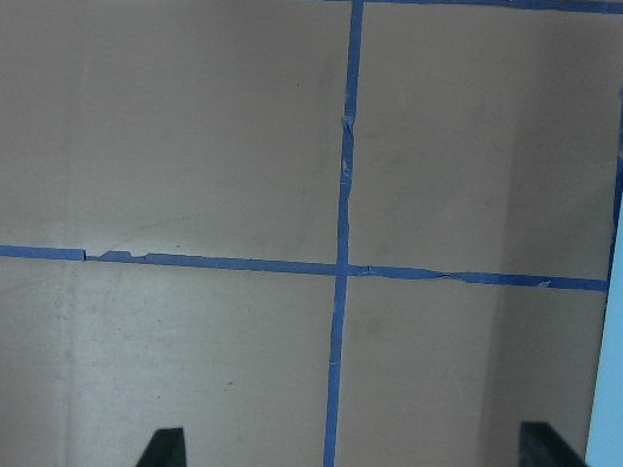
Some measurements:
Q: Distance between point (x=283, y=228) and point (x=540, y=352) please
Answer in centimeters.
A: Roughly 25 cm.
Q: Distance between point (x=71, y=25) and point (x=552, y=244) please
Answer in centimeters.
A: Roughly 47 cm.
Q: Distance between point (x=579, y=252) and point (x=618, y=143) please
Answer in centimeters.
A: Roughly 10 cm.
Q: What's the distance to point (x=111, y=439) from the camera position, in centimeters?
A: It's about 50 cm away.
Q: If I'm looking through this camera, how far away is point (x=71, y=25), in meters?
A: Maybe 0.48 m.
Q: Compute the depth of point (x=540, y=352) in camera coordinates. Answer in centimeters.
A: About 49 cm.
